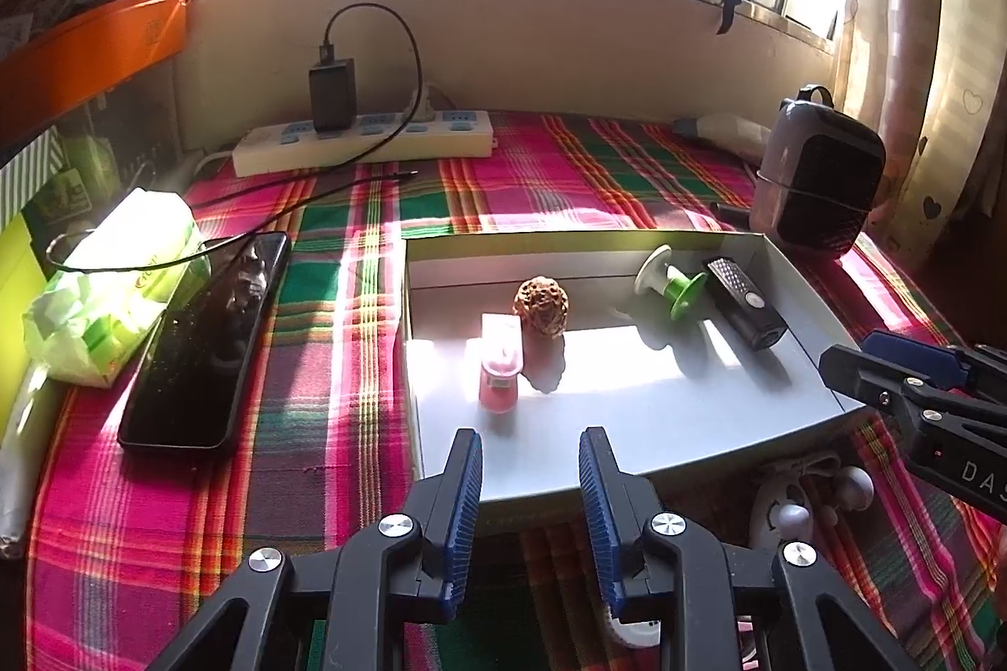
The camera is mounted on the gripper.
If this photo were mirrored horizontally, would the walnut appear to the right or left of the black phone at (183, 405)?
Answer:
left
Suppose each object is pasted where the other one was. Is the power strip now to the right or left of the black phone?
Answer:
left
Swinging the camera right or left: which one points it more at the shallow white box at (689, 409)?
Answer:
right
